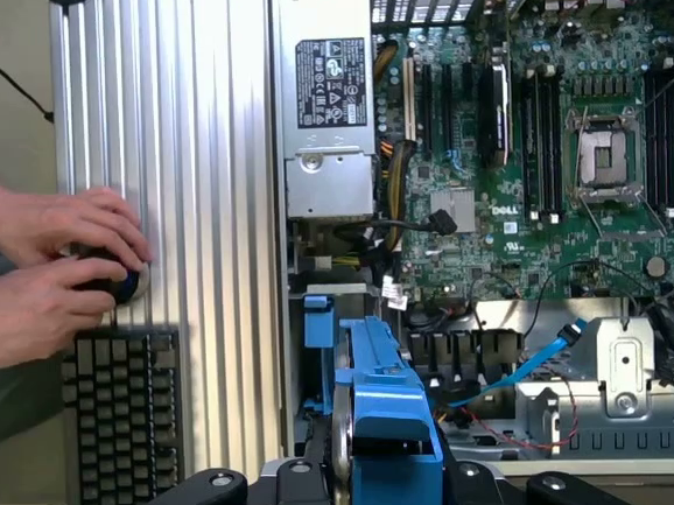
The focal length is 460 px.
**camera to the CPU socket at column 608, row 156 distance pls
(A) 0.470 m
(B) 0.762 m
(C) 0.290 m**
A

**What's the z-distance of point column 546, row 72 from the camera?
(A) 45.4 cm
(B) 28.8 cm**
A

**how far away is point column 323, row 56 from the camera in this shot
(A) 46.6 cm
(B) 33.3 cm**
B

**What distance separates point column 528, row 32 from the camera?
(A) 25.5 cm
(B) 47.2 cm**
B

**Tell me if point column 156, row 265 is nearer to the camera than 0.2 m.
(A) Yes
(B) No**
B

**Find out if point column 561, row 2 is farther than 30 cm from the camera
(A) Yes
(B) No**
A

